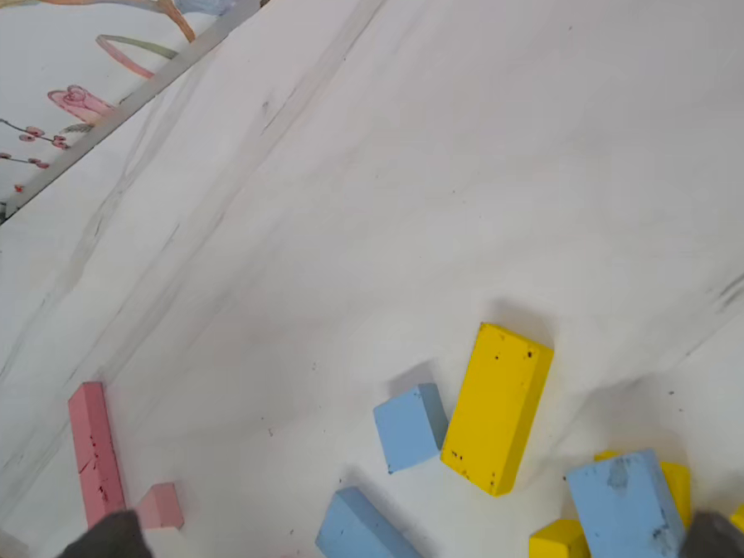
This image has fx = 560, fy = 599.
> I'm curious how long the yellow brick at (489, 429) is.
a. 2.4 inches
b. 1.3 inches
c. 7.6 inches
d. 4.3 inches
a
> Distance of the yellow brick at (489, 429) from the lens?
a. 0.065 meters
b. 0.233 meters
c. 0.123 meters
b
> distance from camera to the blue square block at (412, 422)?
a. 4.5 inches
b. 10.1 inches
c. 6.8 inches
b
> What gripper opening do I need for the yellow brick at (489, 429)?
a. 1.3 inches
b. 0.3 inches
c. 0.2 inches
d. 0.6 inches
a
